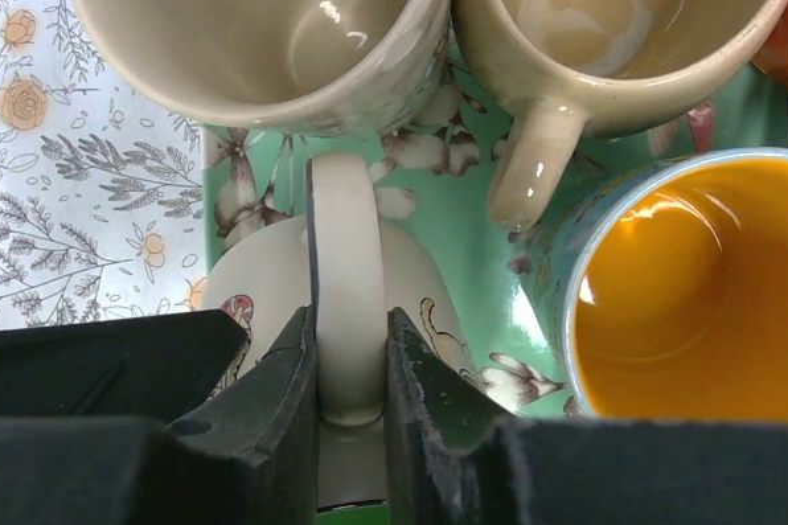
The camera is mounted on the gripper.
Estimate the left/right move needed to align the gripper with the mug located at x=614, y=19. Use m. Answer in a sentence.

With respect to the gripper tips, the lateral displacement of the mug located at x=614, y=19 is 0.107 meters right.

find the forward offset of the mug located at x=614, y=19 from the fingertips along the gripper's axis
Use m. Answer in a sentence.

To be level with the mug located at x=614, y=19, the gripper must still advance 0.142 meters.

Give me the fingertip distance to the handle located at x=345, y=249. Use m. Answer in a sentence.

Right now, the handle located at x=345, y=249 is 0.031 meters from the gripper tips.

